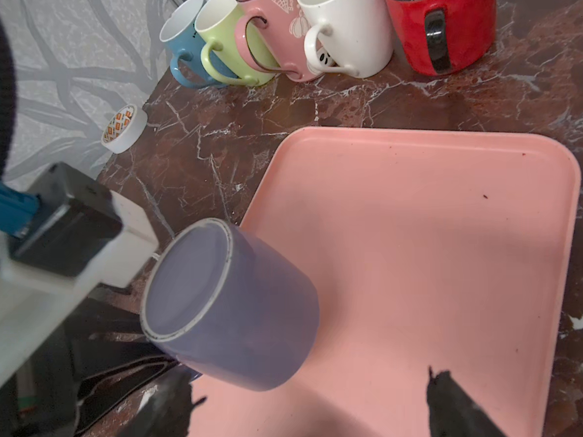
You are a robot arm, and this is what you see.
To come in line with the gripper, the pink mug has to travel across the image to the right.
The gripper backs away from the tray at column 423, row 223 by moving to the left.
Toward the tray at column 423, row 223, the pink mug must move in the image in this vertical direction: down.
